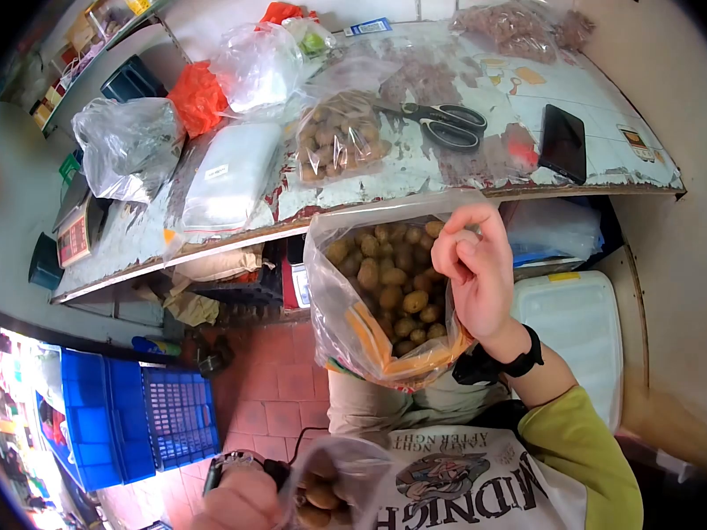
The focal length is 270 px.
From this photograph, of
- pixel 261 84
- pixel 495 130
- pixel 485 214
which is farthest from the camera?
pixel 261 84

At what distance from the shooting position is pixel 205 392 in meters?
0.963

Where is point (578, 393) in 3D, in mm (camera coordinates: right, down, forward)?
(278, 158, 220)

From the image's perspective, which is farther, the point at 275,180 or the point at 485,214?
the point at 275,180

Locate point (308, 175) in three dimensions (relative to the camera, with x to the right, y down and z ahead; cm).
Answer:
(-5.3, -10.6, 30.6)

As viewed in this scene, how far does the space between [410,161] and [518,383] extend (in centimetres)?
32.2

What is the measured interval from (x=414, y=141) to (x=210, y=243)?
31.3 centimetres

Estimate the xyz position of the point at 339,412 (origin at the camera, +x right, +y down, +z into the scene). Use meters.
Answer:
(-0.028, 0.269, 0.442)

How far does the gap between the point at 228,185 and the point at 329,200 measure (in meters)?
0.144

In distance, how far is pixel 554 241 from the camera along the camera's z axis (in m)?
0.562

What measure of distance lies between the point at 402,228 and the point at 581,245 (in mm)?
534

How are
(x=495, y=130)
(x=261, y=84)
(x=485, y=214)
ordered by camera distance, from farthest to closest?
(x=261, y=84), (x=495, y=130), (x=485, y=214)

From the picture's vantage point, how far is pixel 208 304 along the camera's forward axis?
3.473 ft

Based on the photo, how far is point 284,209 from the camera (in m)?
0.334

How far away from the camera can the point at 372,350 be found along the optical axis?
0.249m

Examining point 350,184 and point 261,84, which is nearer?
point 350,184

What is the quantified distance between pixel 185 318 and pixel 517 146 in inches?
50.52

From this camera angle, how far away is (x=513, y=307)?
0.609 m

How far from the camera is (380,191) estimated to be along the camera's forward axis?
0.314 meters

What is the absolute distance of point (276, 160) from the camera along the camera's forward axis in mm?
363

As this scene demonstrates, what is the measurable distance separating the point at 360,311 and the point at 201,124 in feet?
1.673

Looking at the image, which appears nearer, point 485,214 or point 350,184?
point 485,214

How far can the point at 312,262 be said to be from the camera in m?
0.261
